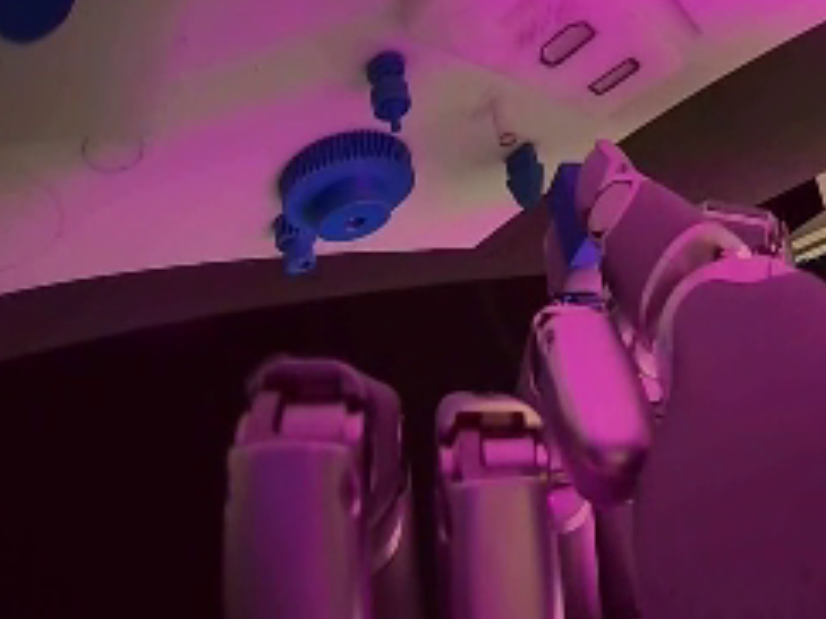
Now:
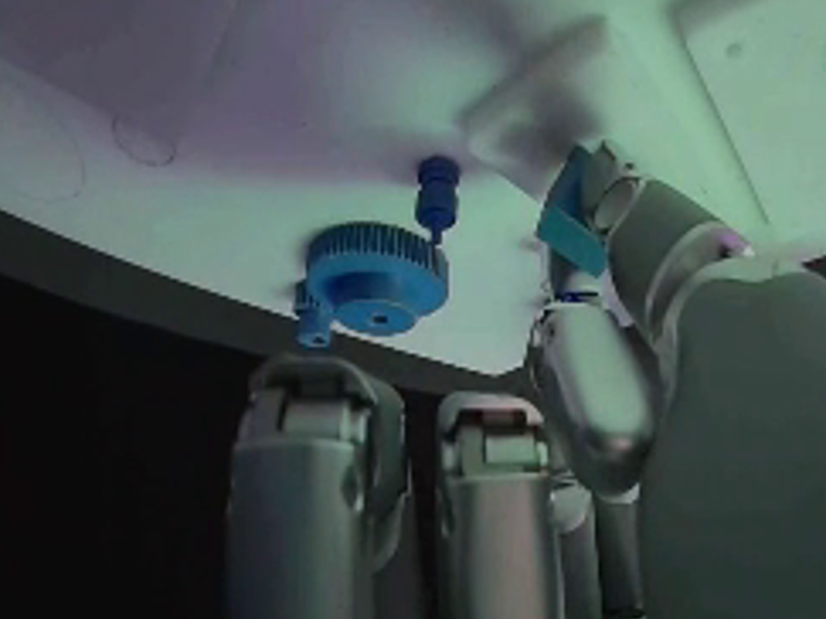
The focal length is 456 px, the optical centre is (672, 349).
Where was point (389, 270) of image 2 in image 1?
[357, 172]
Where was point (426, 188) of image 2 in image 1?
[377, 85]
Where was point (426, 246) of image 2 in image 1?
[387, 138]
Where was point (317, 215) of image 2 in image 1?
[284, 147]
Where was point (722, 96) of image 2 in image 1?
out of view
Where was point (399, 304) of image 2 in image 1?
[371, 201]
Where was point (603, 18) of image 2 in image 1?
out of view
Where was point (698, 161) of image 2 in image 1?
out of view
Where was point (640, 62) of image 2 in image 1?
out of view
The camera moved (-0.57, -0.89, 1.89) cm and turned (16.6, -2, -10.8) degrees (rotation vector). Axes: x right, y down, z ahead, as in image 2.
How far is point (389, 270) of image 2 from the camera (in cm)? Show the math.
Same point in image 1: (357, 172)
Lens distortion: too large to triangulate
Depth ≈ 15.5 cm
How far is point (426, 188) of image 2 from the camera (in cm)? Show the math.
Same point in image 1: (377, 85)
Lens distortion: too large to triangulate
Depth ≈ 12.8 cm
